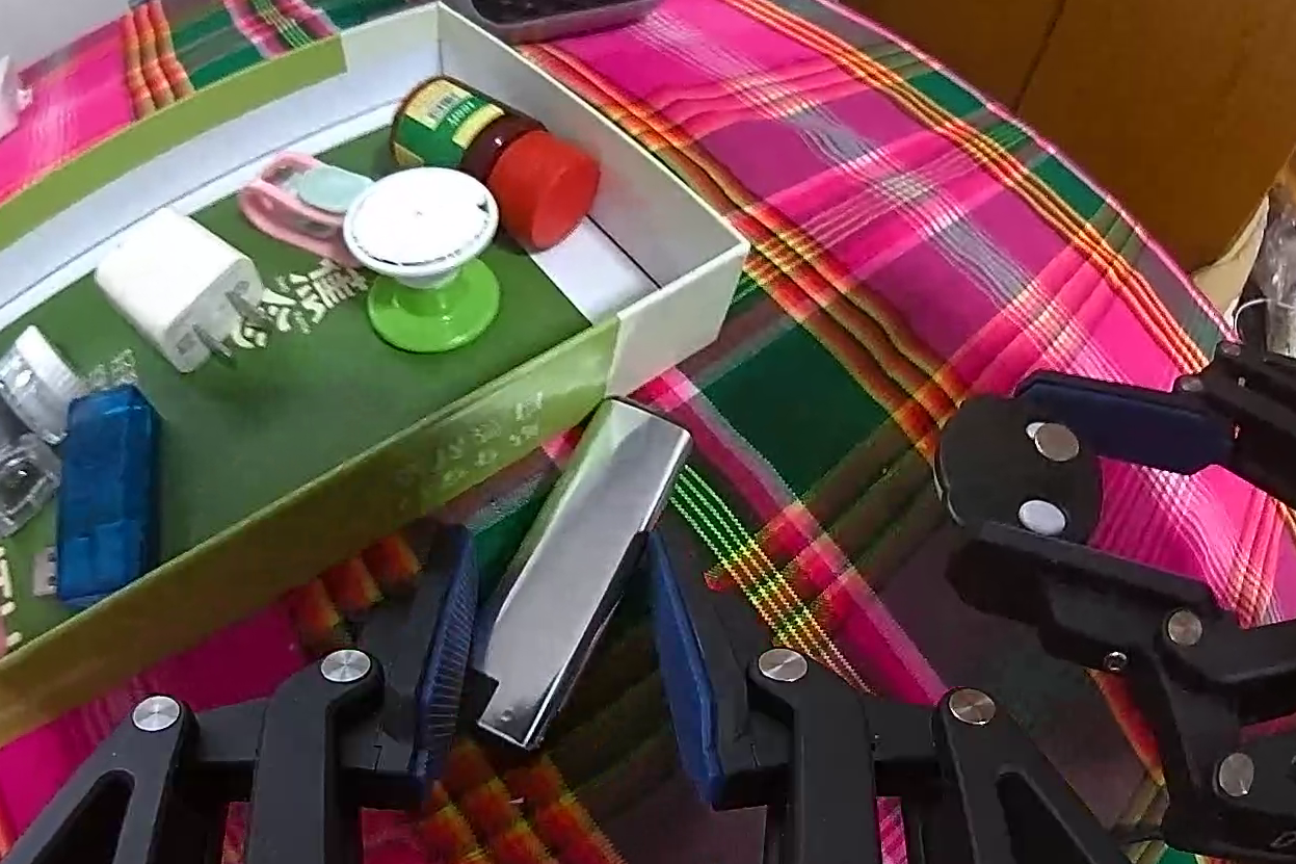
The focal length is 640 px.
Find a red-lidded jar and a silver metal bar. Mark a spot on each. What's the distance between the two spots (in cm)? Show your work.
Red-lidded jar: pixel (497, 154), depth ≈ 15.2 cm
Silver metal bar: pixel (584, 565), depth ≈ 11.9 cm
Gap across the image ≈ 9.4 cm
Depth gap = 15.2 − 11.9 = 3.3 cm
Distance = √(gap across the image² + depth gap²) = √(9.4² + 3.3²) = 10.0 cm
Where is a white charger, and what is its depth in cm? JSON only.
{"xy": [176, 286], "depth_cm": 13.8}
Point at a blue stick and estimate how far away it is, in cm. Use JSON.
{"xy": [108, 492], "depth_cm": 11.3}
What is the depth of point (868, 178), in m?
0.201
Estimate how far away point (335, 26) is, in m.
0.262
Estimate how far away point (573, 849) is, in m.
0.095
